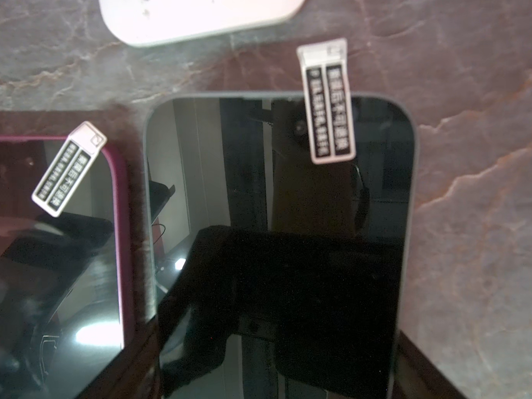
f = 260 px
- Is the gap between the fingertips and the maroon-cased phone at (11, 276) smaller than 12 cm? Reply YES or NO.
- YES
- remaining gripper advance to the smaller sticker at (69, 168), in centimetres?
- 1.3 cm
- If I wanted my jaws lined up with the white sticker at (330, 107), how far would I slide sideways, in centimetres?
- right by 1.9 cm
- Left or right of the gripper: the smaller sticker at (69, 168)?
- left
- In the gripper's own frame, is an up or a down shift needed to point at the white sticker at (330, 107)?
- up
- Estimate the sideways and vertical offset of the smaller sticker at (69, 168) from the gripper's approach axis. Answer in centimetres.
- left by 6.4 cm / up by 5.4 cm
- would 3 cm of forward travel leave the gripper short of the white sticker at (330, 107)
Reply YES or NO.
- NO
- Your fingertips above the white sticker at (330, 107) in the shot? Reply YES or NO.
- NO
